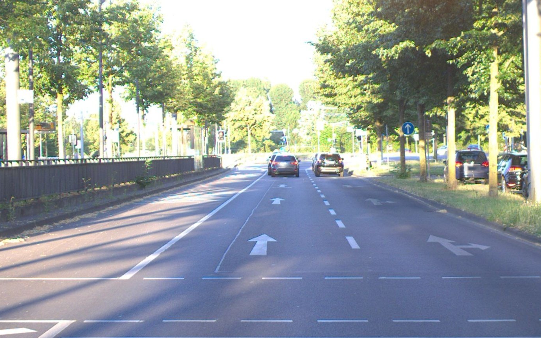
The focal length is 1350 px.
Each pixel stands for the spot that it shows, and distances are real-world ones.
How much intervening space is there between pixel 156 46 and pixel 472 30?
518 inches

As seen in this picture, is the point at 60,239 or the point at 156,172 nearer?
the point at 60,239

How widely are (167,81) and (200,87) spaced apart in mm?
9895

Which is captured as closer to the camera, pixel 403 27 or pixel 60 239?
pixel 60 239

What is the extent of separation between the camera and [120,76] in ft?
155

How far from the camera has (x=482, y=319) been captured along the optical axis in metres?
12.0

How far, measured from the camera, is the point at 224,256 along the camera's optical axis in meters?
19.0

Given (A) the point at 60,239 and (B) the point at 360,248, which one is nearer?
(B) the point at 360,248

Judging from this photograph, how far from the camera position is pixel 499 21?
36.8 m

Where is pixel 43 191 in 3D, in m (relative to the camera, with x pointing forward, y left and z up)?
(29.95, 5.03, -0.49)

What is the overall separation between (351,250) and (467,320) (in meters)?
8.00

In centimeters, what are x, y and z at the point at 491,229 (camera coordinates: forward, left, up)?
(2600, -428, -116)

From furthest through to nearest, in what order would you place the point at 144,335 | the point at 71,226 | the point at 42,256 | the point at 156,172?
the point at 156,172 → the point at 71,226 → the point at 42,256 → the point at 144,335

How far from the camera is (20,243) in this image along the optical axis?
71.8 ft

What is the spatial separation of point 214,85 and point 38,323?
2550 inches

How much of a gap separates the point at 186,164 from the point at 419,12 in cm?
2870

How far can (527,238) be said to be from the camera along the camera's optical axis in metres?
23.2

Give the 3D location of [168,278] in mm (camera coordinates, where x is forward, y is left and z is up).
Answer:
(15909, 1205, -1287)

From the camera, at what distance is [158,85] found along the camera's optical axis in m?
56.6

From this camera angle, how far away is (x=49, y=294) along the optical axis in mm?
14200

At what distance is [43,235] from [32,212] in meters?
4.10

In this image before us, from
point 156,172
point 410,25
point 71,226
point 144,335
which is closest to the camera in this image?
point 144,335

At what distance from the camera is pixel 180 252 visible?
19.8 m
